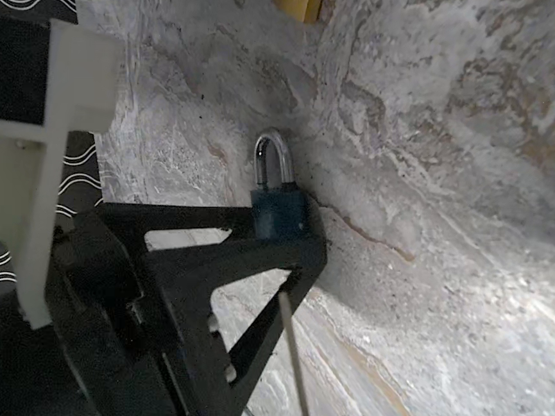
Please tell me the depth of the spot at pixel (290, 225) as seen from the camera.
19.7 centimeters

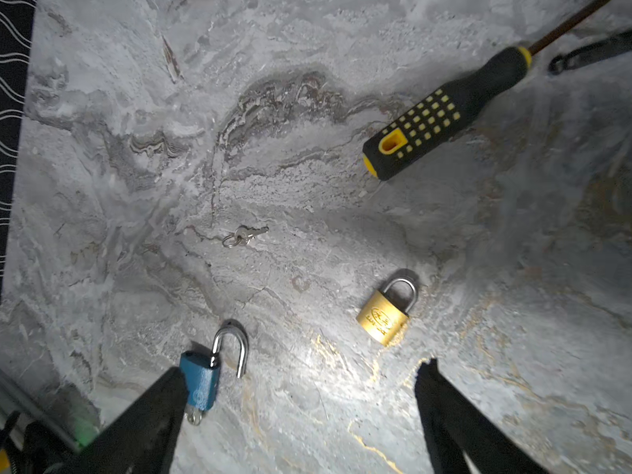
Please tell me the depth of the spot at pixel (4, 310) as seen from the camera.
36.5 centimeters

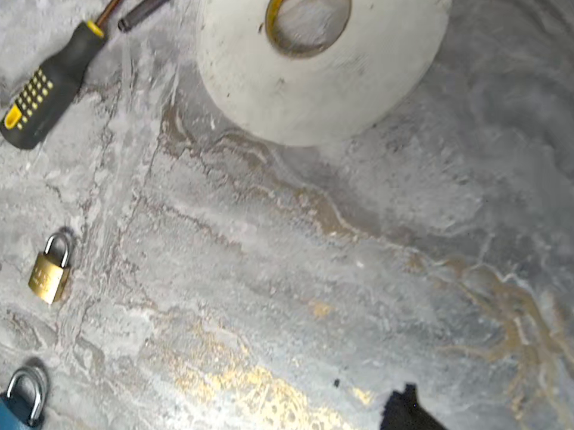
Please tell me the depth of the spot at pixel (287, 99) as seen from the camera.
20.0 centimeters

